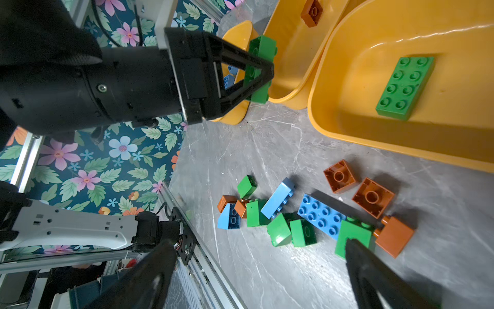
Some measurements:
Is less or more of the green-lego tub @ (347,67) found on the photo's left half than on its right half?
less
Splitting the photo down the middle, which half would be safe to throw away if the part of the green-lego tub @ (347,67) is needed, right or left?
left
